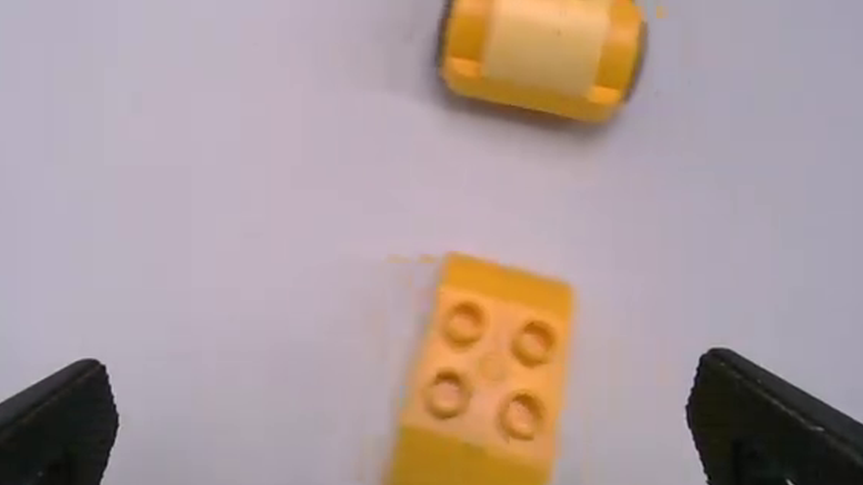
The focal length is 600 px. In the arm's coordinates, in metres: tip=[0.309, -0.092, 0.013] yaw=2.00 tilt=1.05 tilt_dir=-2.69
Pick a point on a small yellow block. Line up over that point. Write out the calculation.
Small yellow block: pixel (473, 452)
Spot straight below the gripper: (410, 432)
Offset right in the image ≈ 0.013 m
Offset up in the image ≈ -0.004 m
Image right, in the arm's axes = (cos(yaw), sin(yaw)) = (cos(2.00), sin(2.00)) = (-0.416, 0.909)
Image up, in the arm's axes = (-sin(yaw), cos(yaw)) = (-0.909, -0.416)
Move = offset right · image right + offset up · image up = 0.013 · (-0.416, 0.909) + (-0.004) · (-0.909, -0.416) = (-0.002, 0.013) m
Goal = tip + move = (0.309, -0.092) + (-0.002, 0.013) = (0.307, -0.079) m
Length of the move = √((-0.002)² + 0.013²) = 0.013 m
Lined up before the move (within 0.02 m)? 0.013 < 0.02, so yes
